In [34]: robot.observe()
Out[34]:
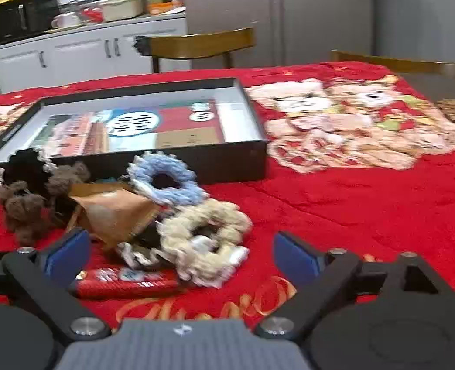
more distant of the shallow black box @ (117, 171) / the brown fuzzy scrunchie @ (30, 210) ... the shallow black box
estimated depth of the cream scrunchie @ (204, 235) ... 241 millimetres
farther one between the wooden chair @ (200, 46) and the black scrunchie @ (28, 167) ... the wooden chair
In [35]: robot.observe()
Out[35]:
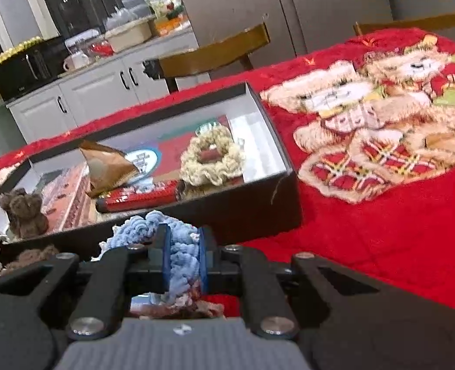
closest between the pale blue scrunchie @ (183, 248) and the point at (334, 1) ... the pale blue scrunchie @ (183, 248)
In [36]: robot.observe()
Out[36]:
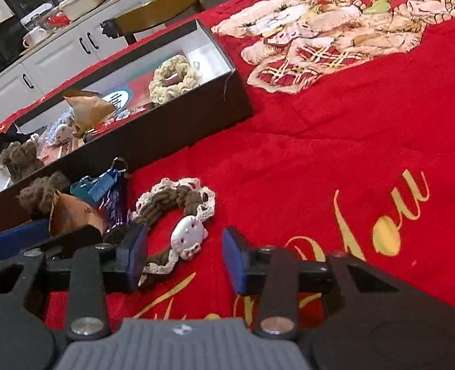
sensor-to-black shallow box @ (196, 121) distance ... 247 millimetres
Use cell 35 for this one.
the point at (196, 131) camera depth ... 371 millimetres
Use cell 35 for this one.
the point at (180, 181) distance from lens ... 268 millimetres
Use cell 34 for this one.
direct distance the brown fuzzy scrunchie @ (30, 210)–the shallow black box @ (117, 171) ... 92 millimetres
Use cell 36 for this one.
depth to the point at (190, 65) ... 357 millimetres
